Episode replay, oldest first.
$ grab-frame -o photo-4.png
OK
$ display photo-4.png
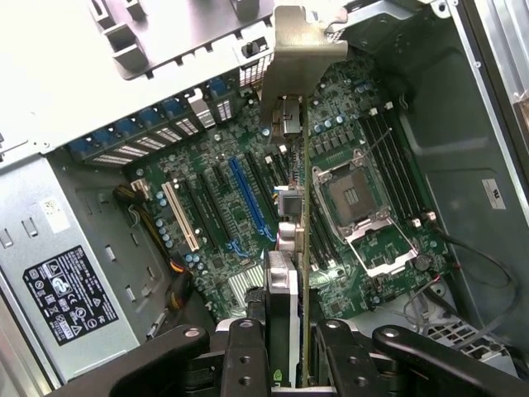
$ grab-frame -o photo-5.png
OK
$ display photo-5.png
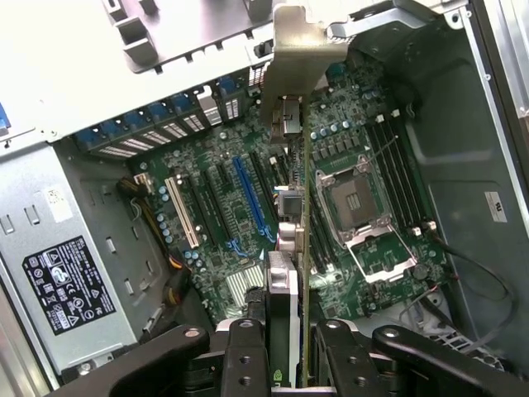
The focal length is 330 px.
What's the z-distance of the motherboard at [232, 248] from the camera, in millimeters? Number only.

396

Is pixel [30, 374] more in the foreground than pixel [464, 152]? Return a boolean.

false

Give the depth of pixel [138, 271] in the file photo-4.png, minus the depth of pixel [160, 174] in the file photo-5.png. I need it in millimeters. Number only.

-77

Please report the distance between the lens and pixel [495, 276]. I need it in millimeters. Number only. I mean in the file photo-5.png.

328

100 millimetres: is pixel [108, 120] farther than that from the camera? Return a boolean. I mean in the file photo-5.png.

true

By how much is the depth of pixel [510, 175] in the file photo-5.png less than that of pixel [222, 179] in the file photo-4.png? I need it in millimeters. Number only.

125

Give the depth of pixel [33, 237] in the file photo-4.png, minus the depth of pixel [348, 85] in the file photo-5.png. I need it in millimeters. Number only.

-151

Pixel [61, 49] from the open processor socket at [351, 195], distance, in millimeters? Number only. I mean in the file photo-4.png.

396

